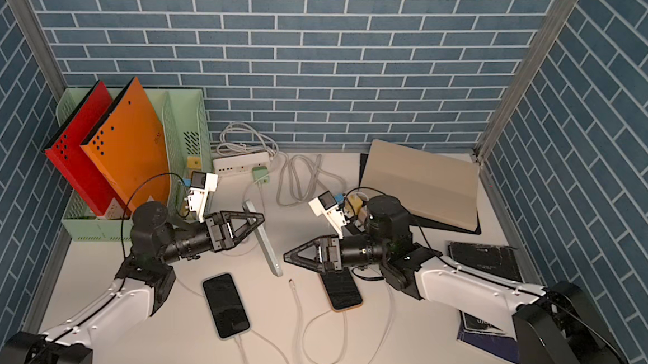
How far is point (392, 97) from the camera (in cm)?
112.2
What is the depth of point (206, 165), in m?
1.131
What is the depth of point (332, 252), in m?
0.717
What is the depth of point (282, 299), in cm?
93.0
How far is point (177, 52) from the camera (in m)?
1.021
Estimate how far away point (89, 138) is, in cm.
82.1
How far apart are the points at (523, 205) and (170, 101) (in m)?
0.949
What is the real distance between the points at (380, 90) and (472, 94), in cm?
25.8
